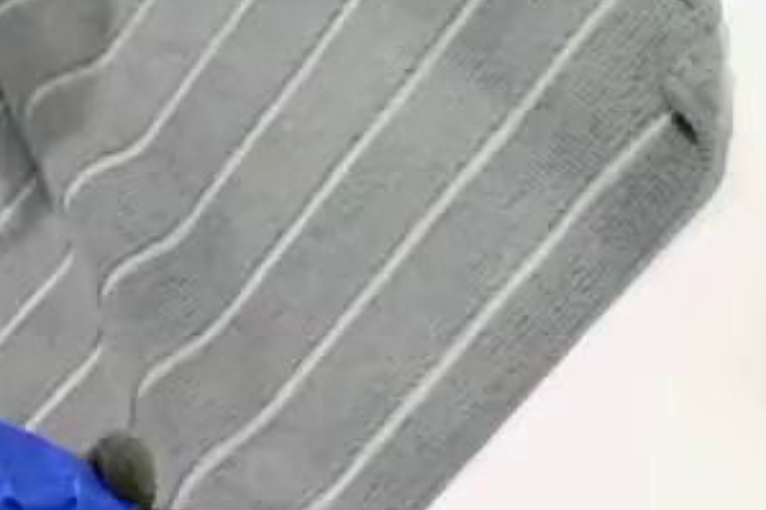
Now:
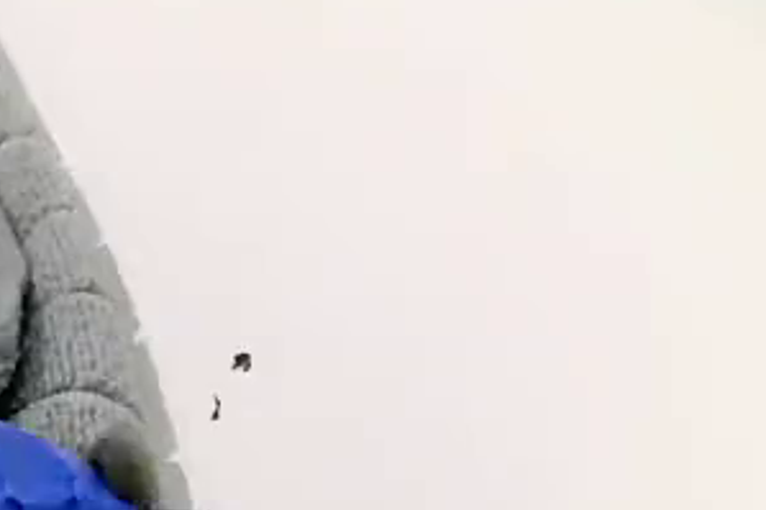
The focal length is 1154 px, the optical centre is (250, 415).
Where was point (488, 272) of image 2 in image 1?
[488, 461]
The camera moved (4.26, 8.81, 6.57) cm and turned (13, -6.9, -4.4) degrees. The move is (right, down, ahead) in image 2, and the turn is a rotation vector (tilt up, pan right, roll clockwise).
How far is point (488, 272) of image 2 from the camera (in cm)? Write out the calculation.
In image 1: (488, 461)
Lens distortion: small
With the camera's turn undone = (488, 461) rotated by (-13, 6.9, 4.4) degrees = (635, 762)
Disparity in y = 762 - 272 = 490 px
Pixels from centre = 762 - 415 = 347 px
Depth = (focal length * move down - pixels from centre * move ahead) / disparity = (1154 * 8.81 - 347 * 6.57) / 490 = (10166.74 - 2279.79) / 490 = 7886.95 / 490 = 16.1 cm
